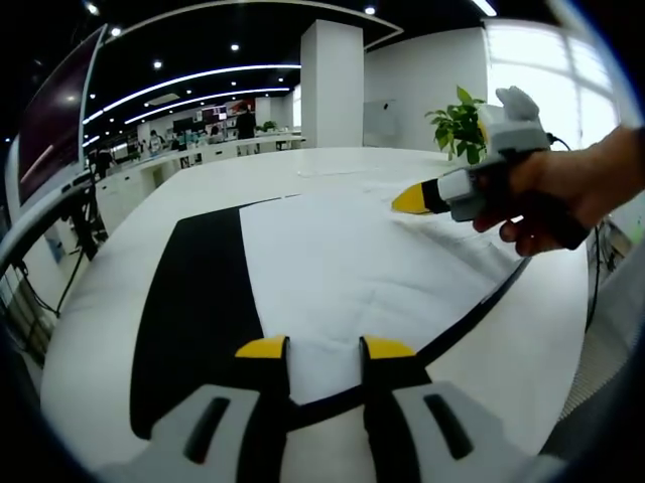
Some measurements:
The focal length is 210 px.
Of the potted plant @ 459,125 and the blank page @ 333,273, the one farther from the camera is the potted plant.
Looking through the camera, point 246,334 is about 12.6 centimetres away.
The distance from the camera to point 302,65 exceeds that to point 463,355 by 226.8 centimetres.
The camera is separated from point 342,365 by 10.6 centimetres.
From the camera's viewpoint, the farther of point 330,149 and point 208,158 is point 208,158.
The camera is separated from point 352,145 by 286.5 centimetres.
